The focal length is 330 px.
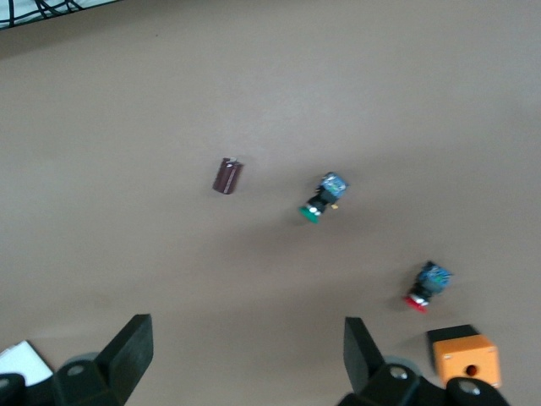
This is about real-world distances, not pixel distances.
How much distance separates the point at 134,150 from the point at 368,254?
0.413m

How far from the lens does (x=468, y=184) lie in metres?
0.506

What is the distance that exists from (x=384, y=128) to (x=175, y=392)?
0.585m

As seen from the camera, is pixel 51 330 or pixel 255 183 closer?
pixel 255 183

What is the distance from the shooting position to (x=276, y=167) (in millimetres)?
515

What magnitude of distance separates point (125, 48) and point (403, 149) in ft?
1.483

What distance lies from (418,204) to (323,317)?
9.60 inches

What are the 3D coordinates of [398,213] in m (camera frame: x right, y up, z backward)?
(0.200, -0.015, -0.519)

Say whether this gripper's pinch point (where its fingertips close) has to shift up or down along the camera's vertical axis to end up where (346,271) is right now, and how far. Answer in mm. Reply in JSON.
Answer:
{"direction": "down", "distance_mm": 50}

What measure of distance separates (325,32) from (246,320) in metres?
0.478

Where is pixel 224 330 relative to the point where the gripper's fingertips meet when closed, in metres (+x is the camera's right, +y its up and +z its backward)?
(-0.073, -0.160, -0.405)

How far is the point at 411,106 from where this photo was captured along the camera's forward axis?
489 mm

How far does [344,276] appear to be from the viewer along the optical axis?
1.777 ft

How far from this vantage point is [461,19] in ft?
1.527

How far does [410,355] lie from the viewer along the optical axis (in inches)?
22.10

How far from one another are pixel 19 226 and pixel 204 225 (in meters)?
0.323

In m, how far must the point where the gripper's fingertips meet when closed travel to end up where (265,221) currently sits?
0.369

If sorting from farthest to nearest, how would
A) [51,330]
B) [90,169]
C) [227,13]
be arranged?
1. [51,330]
2. [90,169]
3. [227,13]

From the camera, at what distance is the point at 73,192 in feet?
1.764

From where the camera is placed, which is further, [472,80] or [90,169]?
[90,169]

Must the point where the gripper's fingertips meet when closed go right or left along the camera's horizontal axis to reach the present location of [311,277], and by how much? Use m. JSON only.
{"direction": "right", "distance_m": 0.075}

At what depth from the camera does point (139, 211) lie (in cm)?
53.8

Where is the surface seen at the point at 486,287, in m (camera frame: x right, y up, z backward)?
(0.352, -0.136, -0.534)

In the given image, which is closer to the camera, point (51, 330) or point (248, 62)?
point (248, 62)

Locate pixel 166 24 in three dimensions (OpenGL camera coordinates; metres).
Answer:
(-0.158, 0.268, -0.485)

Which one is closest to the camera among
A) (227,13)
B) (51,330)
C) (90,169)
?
(227,13)

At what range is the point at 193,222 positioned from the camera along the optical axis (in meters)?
0.537
